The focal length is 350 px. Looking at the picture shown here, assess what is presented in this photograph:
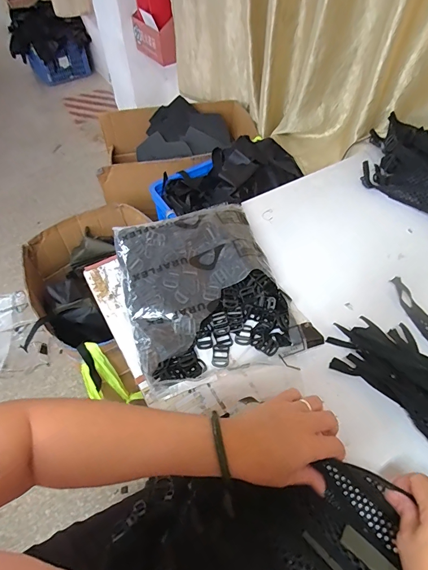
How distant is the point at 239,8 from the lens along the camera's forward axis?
1.212 metres

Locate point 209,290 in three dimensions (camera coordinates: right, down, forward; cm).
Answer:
(-0.8, 0.9, 58.6)

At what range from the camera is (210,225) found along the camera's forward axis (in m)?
0.643

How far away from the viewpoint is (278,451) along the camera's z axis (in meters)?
0.345

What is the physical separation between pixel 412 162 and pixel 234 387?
0.621m

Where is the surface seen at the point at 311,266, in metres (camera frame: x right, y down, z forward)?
(0.187, -0.036, 0.668)

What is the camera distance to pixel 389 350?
0.517 m

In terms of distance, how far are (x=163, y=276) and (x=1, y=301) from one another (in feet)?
3.645

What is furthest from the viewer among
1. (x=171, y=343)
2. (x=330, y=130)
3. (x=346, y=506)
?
(x=330, y=130)

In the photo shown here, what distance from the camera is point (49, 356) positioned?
53.17 inches

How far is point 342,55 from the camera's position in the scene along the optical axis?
0.928 meters

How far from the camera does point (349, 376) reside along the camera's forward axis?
20.56 inches

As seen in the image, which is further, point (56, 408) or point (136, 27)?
point (136, 27)

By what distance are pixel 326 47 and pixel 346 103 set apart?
0.165m

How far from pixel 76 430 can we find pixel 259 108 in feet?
4.030

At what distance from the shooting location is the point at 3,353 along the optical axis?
51.55 inches

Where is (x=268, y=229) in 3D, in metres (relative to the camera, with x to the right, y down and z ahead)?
(0.113, -0.114, 0.723)

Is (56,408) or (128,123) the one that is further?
(128,123)

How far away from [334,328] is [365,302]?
8.3cm

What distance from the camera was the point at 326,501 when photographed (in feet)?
1.332

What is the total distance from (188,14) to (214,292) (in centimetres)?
134.4

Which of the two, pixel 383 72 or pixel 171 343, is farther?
pixel 383 72

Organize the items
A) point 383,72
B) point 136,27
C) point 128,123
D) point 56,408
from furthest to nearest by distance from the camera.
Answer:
point 136,27 → point 128,123 → point 383,72 → point 56,408
